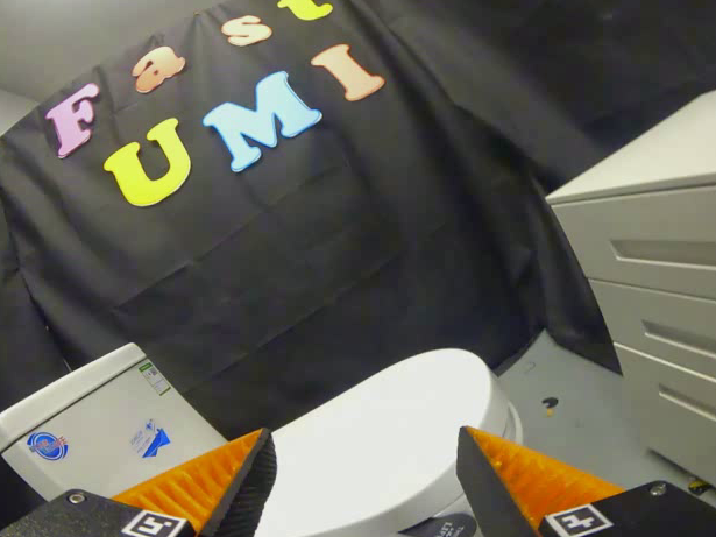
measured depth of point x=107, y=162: 1.104 m
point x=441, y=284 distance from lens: 1.224 m
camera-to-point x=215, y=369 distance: 1.161 m
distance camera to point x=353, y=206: 1.206 m
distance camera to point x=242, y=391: 1.177 m
